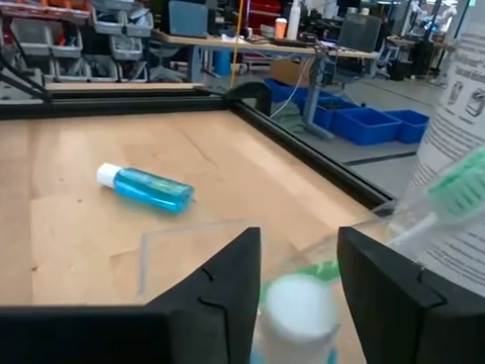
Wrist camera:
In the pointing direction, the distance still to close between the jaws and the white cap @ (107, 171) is 20 cm.
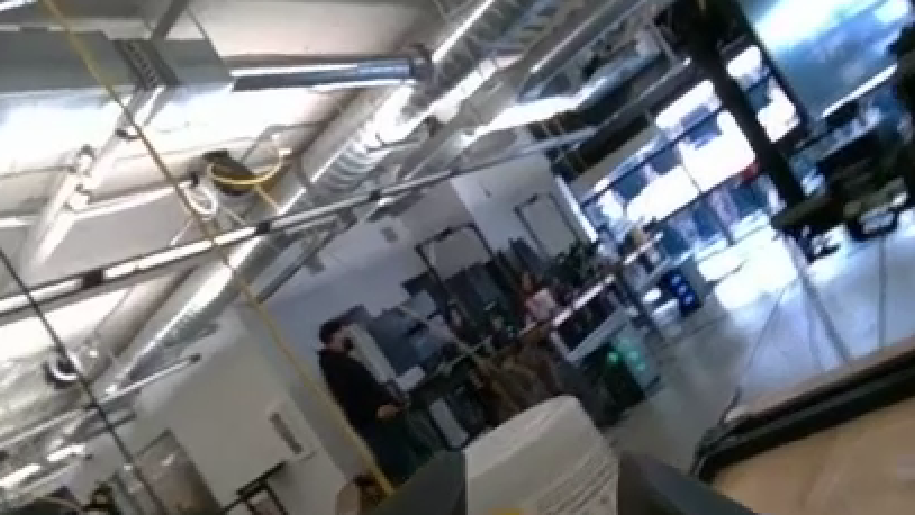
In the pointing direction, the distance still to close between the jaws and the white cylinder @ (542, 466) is 27 cm.
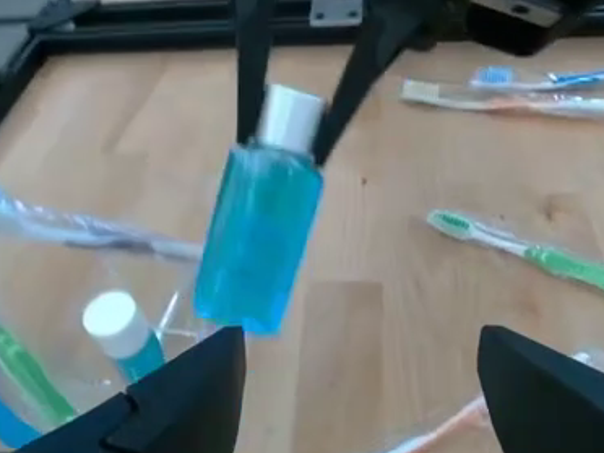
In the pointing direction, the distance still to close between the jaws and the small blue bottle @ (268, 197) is 8 cm.
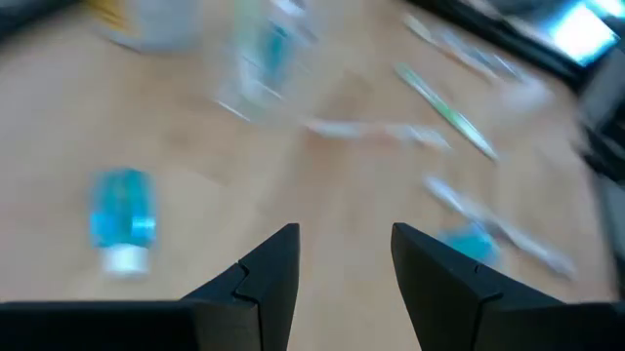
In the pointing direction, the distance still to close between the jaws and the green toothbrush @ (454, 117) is 36 cm.
